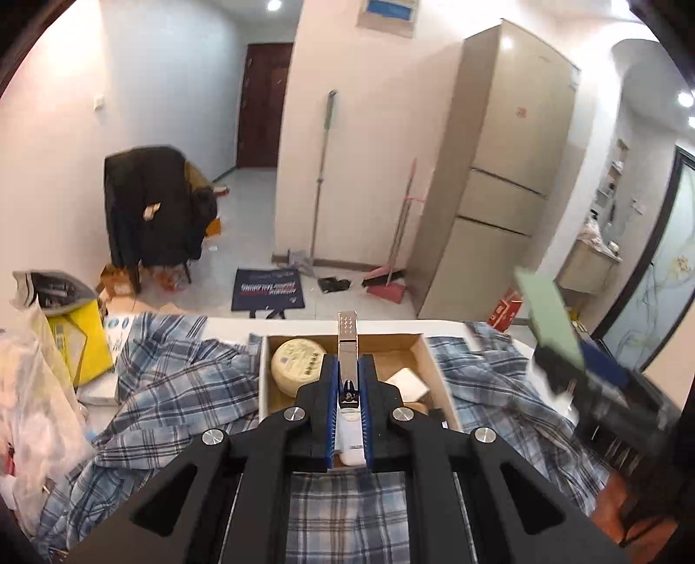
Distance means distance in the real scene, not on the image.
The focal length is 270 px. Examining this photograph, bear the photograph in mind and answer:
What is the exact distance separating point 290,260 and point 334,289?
1.247 ft

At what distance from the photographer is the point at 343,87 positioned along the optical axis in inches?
45.41

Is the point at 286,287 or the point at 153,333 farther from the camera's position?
the point at 286,287

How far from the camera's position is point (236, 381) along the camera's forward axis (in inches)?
12.61

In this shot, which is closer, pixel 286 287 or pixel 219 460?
pixel 219 460

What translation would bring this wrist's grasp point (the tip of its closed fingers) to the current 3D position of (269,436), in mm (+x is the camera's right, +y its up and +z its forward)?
(-22, -6, -64)

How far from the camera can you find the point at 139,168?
0.878 m

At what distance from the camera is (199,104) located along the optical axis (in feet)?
6.704

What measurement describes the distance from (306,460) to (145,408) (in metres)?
0.310

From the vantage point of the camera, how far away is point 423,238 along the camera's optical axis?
1572 millimetres

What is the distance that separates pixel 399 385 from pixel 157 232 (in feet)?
4.323

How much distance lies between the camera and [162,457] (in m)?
0.208

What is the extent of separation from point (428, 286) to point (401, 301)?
29.6 cm

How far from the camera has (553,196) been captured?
122.6 cm

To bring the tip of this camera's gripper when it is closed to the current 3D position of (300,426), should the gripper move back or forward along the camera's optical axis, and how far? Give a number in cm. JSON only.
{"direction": "back", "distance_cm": 5.8}

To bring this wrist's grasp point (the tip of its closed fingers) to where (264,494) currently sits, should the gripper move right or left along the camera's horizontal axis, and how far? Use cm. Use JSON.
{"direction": "left", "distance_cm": 1.8}

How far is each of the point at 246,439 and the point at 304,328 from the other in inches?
14.62

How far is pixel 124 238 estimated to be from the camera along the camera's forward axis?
998mm

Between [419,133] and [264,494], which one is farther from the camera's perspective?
[419,133]

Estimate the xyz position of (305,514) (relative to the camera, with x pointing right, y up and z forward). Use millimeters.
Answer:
(-45, -239, 211)

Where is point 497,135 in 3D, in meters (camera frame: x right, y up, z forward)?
(0.663, 0.696, 0.890)

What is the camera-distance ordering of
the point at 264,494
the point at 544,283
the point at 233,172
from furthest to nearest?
the point at 233,172 → the point at 544,283 → the point at 264,494

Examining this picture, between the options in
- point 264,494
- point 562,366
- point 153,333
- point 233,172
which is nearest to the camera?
point 264,494

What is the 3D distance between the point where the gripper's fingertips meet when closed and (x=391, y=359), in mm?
288

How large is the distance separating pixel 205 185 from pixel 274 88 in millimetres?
3084

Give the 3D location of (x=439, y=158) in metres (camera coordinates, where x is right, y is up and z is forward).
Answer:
(0.544, 0.796, 1.370)

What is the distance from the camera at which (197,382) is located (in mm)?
293
